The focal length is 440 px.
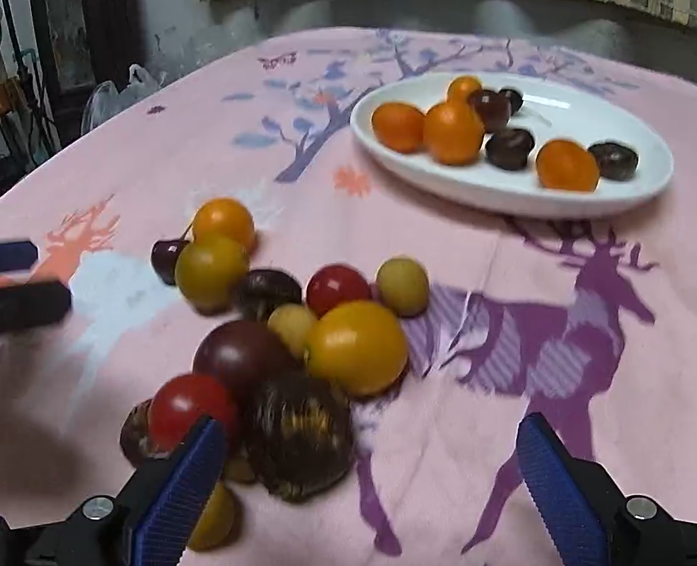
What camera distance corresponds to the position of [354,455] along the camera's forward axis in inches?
6.17

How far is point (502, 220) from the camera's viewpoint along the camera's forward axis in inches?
10.00

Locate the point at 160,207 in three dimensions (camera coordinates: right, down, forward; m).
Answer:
(-0.144, -0.059, 0.310)

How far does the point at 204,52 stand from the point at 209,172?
0.985 m

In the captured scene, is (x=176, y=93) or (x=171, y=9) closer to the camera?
(x=176, y=93)

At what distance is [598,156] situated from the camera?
27.4 cm

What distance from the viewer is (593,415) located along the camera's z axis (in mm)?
150

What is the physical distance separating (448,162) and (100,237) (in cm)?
26.1

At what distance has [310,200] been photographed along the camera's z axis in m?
0.288

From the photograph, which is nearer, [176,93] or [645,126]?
[645,126]

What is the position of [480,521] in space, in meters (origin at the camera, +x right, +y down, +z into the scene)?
(0.045, 0.082, 0.130)

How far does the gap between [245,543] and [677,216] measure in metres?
0.327

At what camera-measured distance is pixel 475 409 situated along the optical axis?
0.165 meters

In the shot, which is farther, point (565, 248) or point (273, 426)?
point (565, 248)

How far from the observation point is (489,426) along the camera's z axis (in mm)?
158

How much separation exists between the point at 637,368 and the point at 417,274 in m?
0.113

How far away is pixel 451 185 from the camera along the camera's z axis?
23.8cm
